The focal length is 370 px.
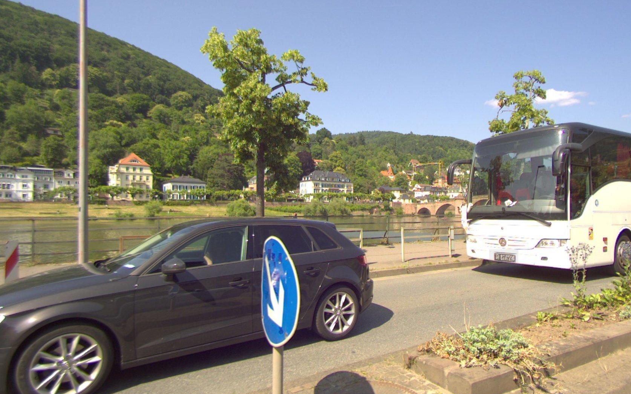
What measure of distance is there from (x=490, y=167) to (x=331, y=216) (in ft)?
17.4

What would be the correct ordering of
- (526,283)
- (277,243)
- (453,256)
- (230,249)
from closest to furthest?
(277,243) → (230,249) → (526,283) → (453,256)

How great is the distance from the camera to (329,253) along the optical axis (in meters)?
4.50

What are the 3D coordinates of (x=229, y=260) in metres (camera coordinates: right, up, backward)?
(-0.97, -0.69, -4.22)

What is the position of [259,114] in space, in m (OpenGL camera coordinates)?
(-1.48, 2.08, -9.79)

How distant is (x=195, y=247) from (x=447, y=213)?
1375cm

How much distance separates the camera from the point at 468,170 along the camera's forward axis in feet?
31.6

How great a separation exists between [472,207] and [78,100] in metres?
8.58

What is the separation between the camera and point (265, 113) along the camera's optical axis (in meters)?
9.60

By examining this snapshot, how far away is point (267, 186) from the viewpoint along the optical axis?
12.0 meters

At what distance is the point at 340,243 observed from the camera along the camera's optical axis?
4.56 meters

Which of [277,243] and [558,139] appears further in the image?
[558,139]

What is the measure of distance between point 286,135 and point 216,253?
21.2ft

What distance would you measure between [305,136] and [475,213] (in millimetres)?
5040

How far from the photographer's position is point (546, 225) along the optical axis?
7.53m

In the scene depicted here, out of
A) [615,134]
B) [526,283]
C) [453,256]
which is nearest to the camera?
[526,283]

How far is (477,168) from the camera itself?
978 cm

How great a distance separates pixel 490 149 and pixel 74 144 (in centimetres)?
892

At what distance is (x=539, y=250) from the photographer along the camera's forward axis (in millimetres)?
7591

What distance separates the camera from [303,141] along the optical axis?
10676mm

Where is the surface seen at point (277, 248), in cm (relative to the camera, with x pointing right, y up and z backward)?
(-21, -28, -211)

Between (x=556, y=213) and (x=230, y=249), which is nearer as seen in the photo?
(x=230, y=249)
